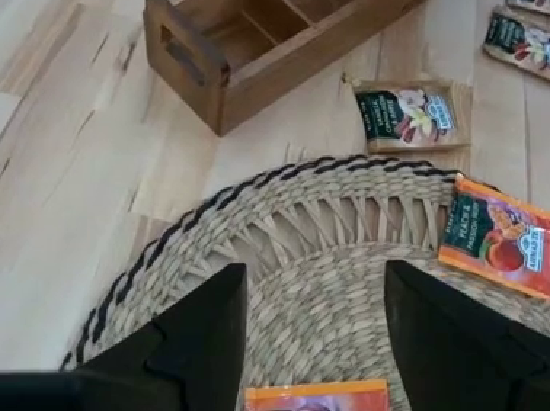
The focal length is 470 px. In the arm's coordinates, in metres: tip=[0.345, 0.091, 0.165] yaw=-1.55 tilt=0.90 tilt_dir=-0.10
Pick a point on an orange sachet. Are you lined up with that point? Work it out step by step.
Orange sachet: pixel (498, 243)
Going straight down, the gripper lands at: (253, 394)
Offset right in the picture ≈ 0.152 m
Offset up in the picture ≈ 0.091 m
Picture right, in the arm's axes = (cos(yaw), sin(yaw)) = (cos(-1.55), sin(-1.55)) = (0.021, -1.000)
Picture up, in the arm's axes = (-sin(yaw), cos(yaw)) = (1.000, 0.021)
Move = offset right × picture right + offset up × picture up = 0.152 × (0.021, -1.000) + 0.091 × (1.000, 0.021) = (0.094, -0.150) m
Goal = tip + move = (0.345, 0.091) + (0.094, -0.150) = (0.439, -0.059) m
Distance to move = √(0.094² + (-0.150)²) = 0.177 m
Lined up (within 0.02 m)? 0.177 ≥ 0.02, so no
